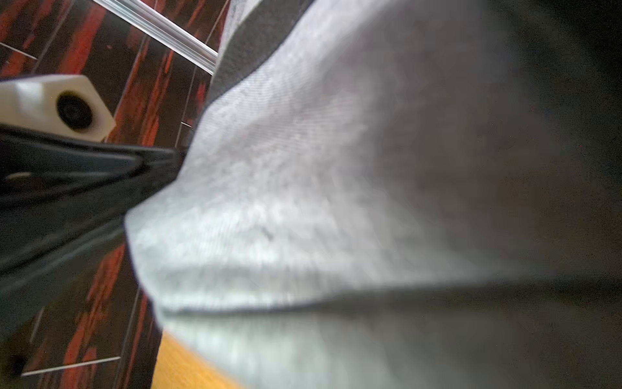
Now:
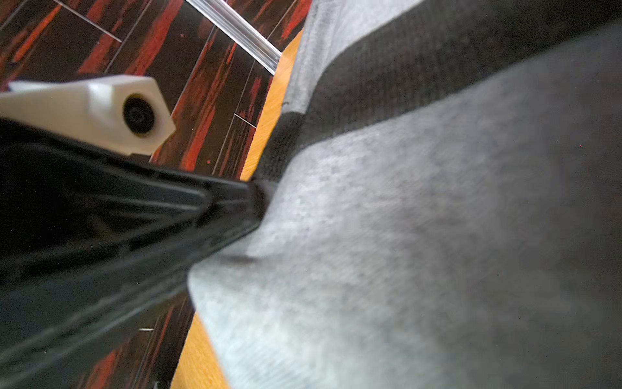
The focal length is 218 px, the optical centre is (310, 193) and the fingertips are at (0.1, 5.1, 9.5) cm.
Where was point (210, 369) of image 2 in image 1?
[182, 373]
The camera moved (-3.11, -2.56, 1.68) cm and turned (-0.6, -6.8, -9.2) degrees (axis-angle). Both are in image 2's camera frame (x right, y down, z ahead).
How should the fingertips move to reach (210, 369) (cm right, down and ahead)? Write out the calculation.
Match in image 1: (182, 373)
Lens distortion: small
Without the rotation = (182, 373) rotated by (0.6, 6.8, 9.2) degrees = (191, 339)
Disparity in y = 339 - 369 = -30 px
Pixels from centre = 339 - 193 = 146 px
Depth = (focal length × move down - pixels from centre × move ahead) / disparity = (218 × (-2.56) - 146 × 1.68) / (-30) = (-558.08 - 245.28) / (-30) = -803.36 / (-30) = 26.8 cm
Right of the camera ≈ -12.3 cm
Down from the camera ≈ 20.2 cm
Offset = (right, down, depth) - fingertips = (-12.3, 20.2, 26.8) - (0.1, 5.1, 9.5) = (-12.4, 15.1, 17.3) cm
Is that point where the fingertips would close? no
